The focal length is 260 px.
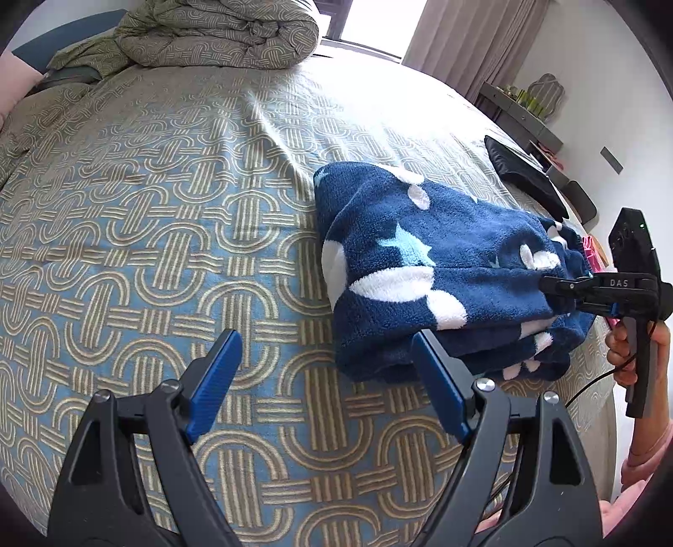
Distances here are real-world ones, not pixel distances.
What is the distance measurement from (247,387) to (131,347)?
0.094 m

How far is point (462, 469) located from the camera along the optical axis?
1.67 inches

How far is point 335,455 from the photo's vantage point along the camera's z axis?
0.473ft

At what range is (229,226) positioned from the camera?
0.781 ft

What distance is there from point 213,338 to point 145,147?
0.968 feet

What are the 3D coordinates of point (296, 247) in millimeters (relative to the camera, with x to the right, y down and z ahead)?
(-26, -20, 243)

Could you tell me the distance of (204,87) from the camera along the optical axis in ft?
1.354

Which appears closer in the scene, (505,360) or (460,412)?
(460,412)

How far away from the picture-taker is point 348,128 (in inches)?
15.77

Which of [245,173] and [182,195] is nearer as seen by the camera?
[182,195]

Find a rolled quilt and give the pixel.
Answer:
[218, 38]

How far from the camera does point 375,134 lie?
0.408 meters

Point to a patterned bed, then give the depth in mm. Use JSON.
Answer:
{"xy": [168, 253], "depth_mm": 204}

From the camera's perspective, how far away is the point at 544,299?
0.174m

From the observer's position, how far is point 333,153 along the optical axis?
1.126ft

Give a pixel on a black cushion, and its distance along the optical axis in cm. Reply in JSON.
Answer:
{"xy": [521, 176], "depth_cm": 44.9}

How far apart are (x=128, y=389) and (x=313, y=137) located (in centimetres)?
38.5

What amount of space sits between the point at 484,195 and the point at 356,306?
15.02 inches

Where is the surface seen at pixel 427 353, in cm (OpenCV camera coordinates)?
(4.2, 3.4, 9.6)

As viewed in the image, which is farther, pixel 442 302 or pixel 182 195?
pixel 182 195
